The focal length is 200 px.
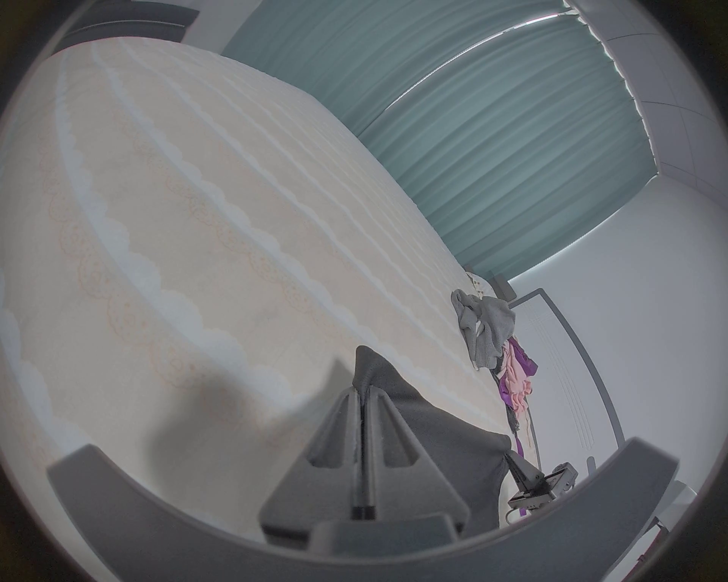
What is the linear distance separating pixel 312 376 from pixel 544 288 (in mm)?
1768

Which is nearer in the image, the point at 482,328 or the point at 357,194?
the point at 357,194

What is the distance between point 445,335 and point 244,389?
31.5cm

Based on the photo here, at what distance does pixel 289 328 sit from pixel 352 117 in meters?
1.59

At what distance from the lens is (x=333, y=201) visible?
24.9 cm

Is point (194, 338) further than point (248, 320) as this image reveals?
No

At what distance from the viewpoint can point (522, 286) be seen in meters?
1.36

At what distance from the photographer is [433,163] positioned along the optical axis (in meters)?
1.19

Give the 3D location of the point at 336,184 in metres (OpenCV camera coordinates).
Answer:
(-0.043, -0.171, 0.290)

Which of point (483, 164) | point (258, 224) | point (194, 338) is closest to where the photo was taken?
point (194, 338)

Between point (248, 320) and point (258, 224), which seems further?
point (258, 224)

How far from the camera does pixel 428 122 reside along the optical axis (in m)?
1.03

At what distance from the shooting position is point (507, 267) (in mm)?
1498

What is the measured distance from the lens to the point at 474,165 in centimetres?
111.8

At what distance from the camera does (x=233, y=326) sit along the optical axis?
0.299 feet

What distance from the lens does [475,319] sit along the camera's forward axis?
1.428 ft

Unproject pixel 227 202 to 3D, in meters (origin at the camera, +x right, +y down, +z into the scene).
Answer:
(-0.100, -0.066, 0.121)

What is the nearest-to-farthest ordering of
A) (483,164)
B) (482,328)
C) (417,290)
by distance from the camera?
(417,290) < (482,328) < (483,164)

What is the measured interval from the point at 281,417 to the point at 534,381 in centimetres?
133.8

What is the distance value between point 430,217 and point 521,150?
862 millimetres

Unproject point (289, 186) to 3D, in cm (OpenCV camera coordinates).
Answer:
(-7.9, -11.2, 18.9)

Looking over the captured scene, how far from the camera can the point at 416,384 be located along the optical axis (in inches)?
7.36

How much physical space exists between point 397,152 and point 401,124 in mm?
204
